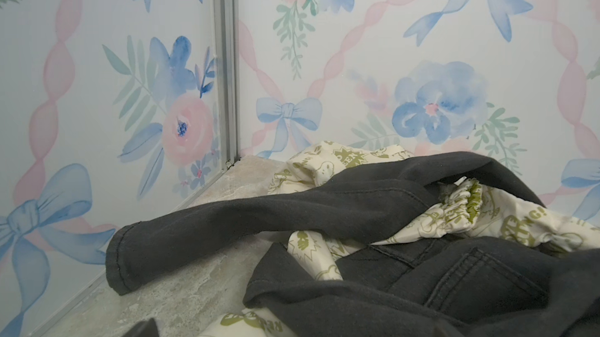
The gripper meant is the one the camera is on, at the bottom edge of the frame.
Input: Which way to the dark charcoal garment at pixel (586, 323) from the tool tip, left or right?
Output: Relative to the end effector, the dark charcoal garment at pixel (586, 323) falls on the right.
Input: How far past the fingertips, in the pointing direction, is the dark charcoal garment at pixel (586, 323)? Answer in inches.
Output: The forward distance from the fingertips along the gripper's axis to the dark charcoal garment at pixel (586, 323) is 1.3in.
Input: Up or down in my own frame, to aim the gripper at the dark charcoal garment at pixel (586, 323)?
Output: To aim directly at the dark charcoal garment at pixel (586, 323), the end effector must shift, in its own frame, down.
